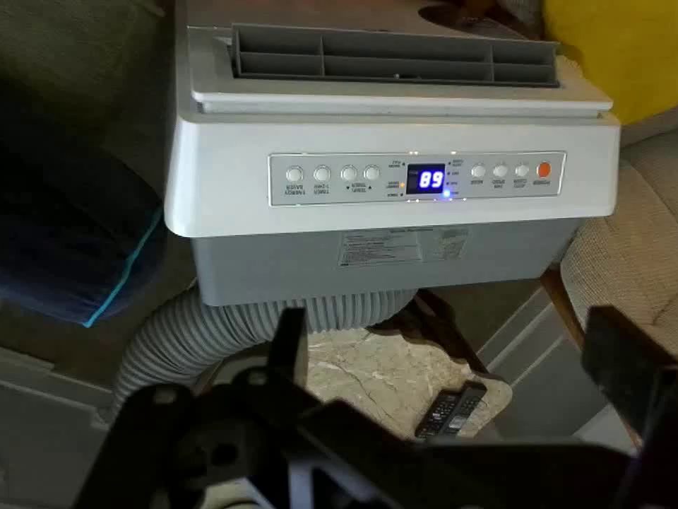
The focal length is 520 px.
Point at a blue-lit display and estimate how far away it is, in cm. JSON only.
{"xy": [424, 174], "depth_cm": 51.2}
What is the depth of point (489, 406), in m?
1.05
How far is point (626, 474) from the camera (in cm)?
8.5
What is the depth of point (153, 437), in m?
0.09
